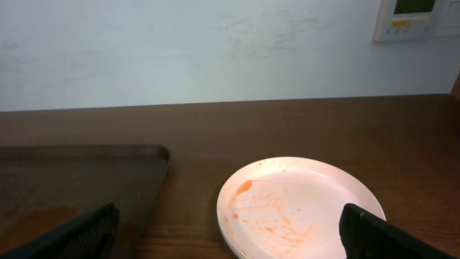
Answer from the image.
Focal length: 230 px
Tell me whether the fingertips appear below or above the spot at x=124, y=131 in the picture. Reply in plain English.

In the picture, the fingertips are below the spot at x=124, y=131.

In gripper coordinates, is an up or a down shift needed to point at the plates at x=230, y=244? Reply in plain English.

For pointing at the plates at x=230, y=244, the required vertical shift in the gripper frame is down.

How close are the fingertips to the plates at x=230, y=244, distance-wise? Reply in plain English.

The straight-line distance between the gripper tips and the plates at x=230, y=244 is 17.5 cm.

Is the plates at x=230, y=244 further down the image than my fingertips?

Yes.

